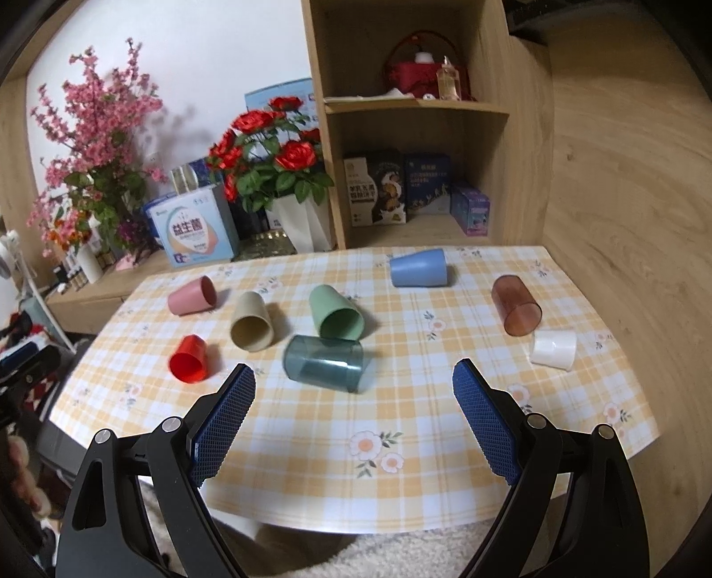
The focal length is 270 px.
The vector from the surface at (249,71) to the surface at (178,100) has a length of 12.8 in.
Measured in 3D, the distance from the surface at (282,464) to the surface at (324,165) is 22.1 in.
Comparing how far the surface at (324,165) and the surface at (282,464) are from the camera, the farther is the surface at (324,165).
